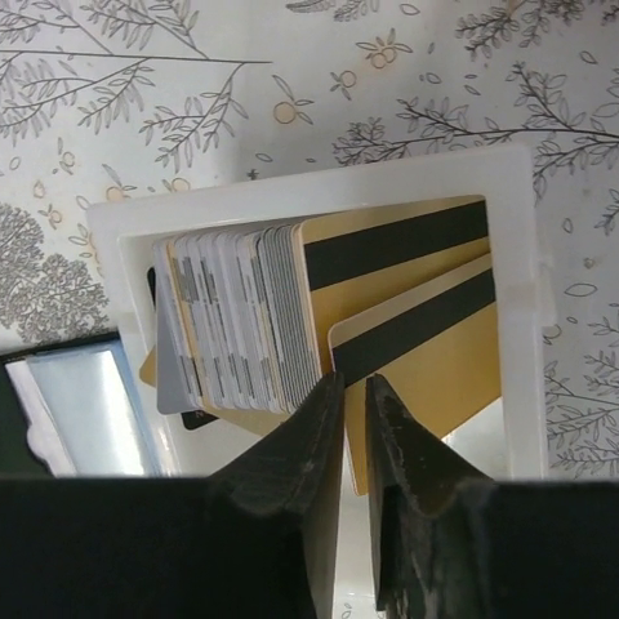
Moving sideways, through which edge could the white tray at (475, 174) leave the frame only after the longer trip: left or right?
left

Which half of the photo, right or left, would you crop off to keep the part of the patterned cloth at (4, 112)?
right

